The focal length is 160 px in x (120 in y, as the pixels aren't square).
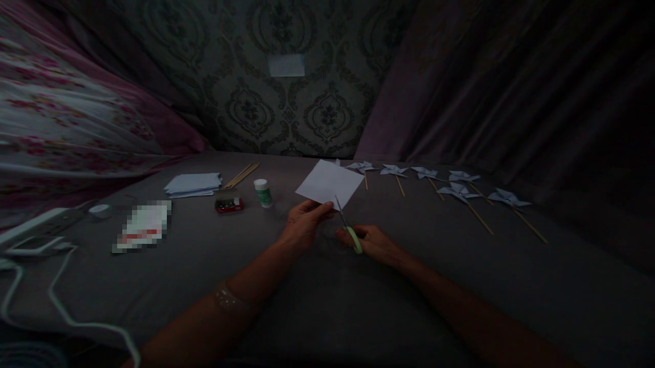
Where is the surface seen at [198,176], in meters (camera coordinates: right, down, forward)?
(-0.396, -0.048, 0.525)

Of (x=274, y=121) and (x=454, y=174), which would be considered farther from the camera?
(x=274, y=121)

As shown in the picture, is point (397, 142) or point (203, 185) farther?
point (397, 142)

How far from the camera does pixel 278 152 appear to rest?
880 mm

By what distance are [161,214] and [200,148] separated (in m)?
0.531

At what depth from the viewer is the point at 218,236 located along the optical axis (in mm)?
348

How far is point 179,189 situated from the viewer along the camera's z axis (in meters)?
0.456

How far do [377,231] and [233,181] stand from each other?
46.5 cm

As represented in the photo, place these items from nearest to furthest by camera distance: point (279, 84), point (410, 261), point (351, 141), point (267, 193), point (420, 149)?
point (410, 261), point (267, 193), point (279, 84), point (420, 149), point (351, 141)

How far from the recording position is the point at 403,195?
0.502 metres

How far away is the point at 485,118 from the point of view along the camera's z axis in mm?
592

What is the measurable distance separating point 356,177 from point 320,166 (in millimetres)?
77

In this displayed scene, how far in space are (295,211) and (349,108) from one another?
651mm

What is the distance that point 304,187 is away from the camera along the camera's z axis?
31.6 cm

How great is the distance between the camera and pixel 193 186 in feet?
1.546

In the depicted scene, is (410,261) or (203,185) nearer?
(410,261)

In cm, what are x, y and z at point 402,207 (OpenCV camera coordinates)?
(21.6, 6.9, 43.9)

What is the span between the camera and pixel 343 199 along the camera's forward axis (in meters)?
0.307

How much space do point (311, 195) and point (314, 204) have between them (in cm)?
2.4

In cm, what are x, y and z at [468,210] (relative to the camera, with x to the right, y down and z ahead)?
(40.5, 8.1, 45.4)

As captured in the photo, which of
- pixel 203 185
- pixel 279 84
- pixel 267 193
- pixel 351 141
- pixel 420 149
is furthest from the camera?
pixel 351 141

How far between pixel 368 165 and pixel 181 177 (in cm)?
64.5

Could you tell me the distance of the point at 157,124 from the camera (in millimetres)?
555
